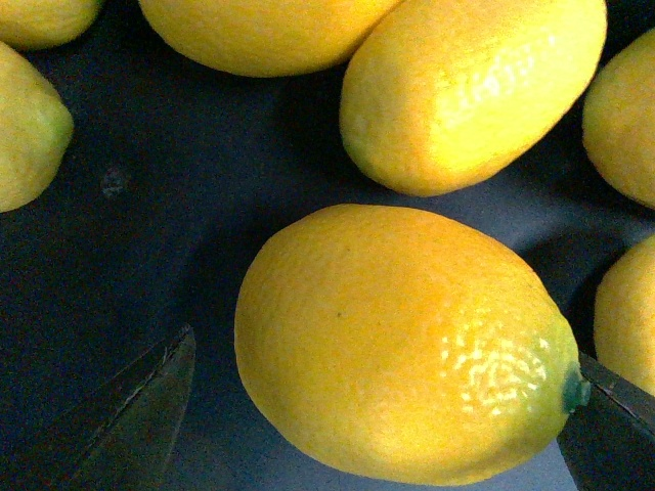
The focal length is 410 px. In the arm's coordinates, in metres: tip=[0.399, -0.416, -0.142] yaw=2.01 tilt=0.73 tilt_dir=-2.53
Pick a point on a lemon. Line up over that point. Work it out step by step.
Lemon: pixel (399, 343)
Where the gripper would land: (359, 341)
Error right in the picture ≈ 0.009 m
Error up in the picture ≈ 0.000 m
Picture right, in the arm's axes = (cos(yaw), sin(yaw)) = (cos(2.01), sin(2.01)) = (-0.425, 0.905)
Picture up, in the arm's axes = (-sin(yaw), cos(yaw)) = (-0.905, -0.425)
Move = error right * picture right + error up * picture up = 0.009 * (-0.425, 0.905) + 0.000 * (-0.905, -0.425) = (-0.004, 0.008) m
New position = tip + move = (0.399, -0.416) + (-0.004, 0.008) = (0.395, -0.408) m
Distance to move = sqrt((-0.004)^2 + 0.008^2) = 0.009 m
Already lined up (within 0.02 m)? 0.009 < 0.02, so yes
